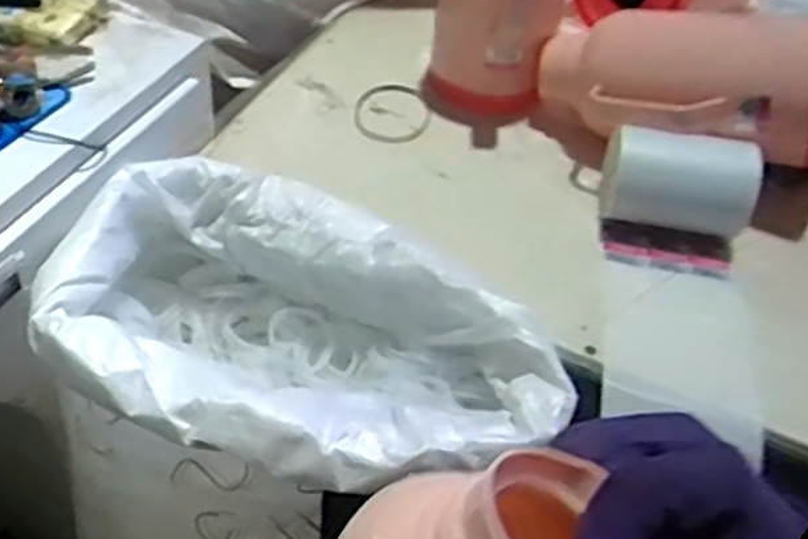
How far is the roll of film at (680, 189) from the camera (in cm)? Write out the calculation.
Edges: (601, 168), (759, 193)
True span ≈ 14.8 cm
Apparent span = √((759 − 601)² + (193 − 168)²) = 160 px
Focal length ≈ 870 px
Distance = focal length × true span ÷ apparent span = 870 × 14.8 ÷ 160 = 80.5 cm
